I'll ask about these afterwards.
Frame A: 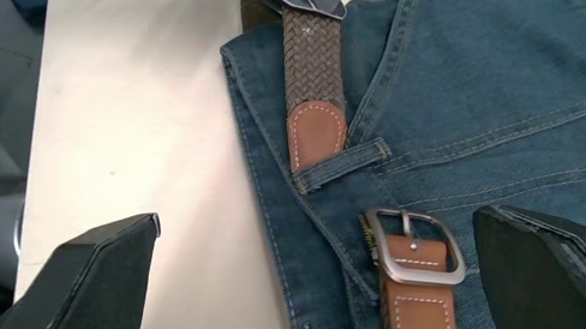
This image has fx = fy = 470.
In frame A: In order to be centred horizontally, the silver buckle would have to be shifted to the left.
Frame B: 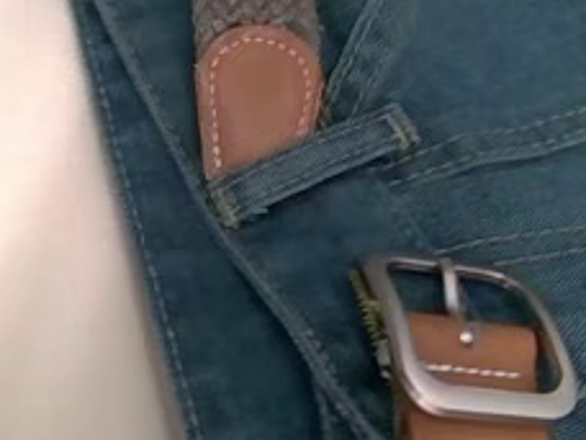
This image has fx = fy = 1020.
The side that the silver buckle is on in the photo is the right.
